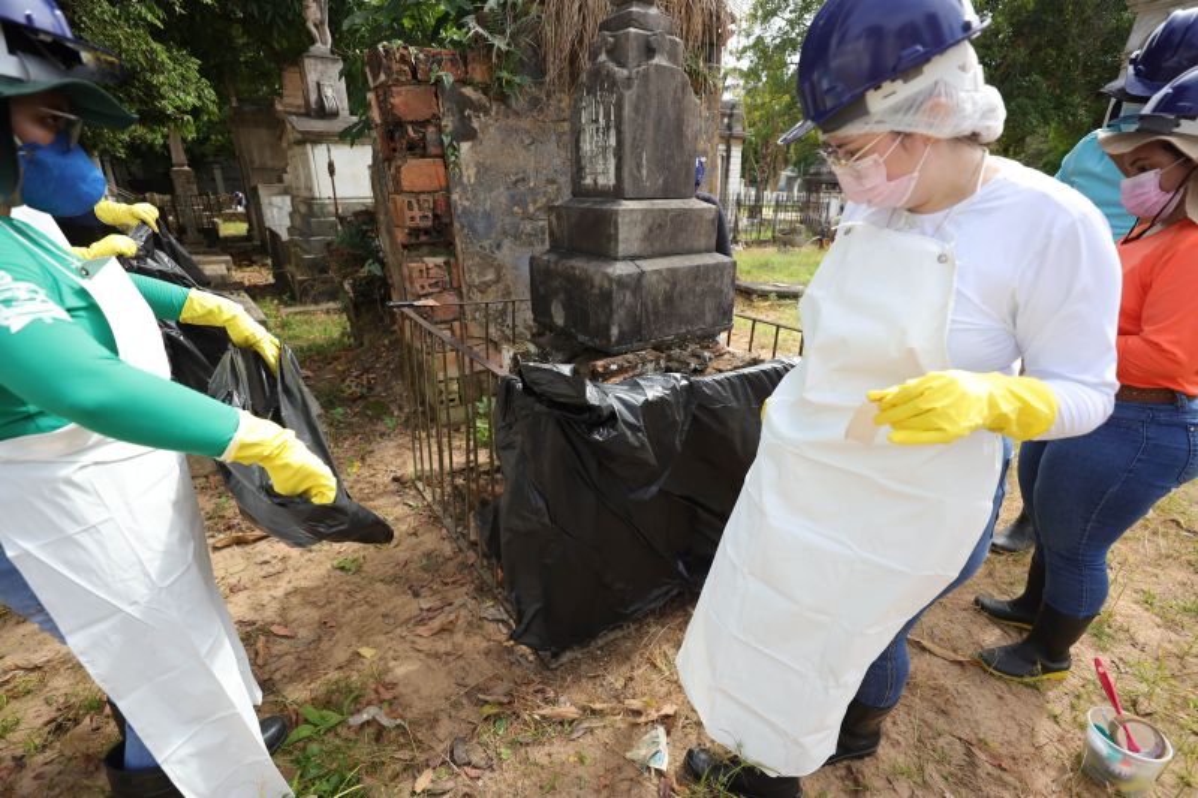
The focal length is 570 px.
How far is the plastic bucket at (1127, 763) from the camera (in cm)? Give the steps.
Endpoints: (1085, 717), (1171, 760)
Physical size ≈ 31.1 cm
Apparent size = √((1171 - 1085)² + (760 - 717)²) = 96 px
Distance = focal length · physical size / apparent size = 570 · 31.1 / 96 = 184.7 cm
